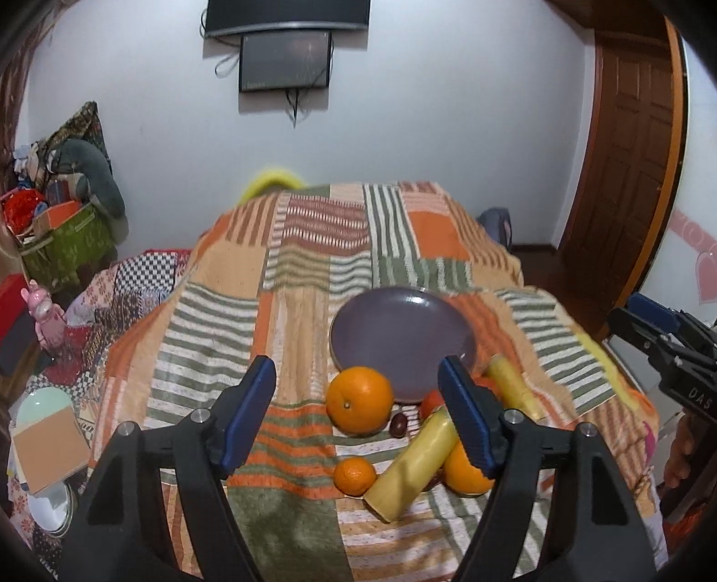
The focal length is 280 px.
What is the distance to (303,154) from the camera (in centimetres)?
119.9

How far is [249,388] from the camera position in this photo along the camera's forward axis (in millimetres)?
91

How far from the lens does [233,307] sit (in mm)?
391

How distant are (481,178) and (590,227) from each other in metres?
1.01

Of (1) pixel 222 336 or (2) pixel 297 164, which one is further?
(2) pixel 297 164

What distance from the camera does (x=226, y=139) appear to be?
1056 mm

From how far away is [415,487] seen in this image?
18.1 centimetres

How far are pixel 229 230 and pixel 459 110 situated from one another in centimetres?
135.8

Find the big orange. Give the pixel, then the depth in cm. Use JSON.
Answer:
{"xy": [360, 400], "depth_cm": 24.1}

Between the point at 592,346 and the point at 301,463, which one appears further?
the point at 592,346

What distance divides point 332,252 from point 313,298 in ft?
0.46

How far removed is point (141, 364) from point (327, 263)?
346 mm

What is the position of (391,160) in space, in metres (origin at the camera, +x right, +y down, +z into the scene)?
(0.171, -0.665, 1.316)

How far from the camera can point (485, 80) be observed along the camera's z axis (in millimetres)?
1097

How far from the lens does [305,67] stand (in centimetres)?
88.3

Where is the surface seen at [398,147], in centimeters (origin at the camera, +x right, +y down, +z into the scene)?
(20.4, -72.8, 127.5)

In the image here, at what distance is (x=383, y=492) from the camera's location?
0.18 meters

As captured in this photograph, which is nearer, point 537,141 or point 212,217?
point 212,217

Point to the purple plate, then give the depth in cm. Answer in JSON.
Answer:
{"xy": [403, 331], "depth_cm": 37.5}
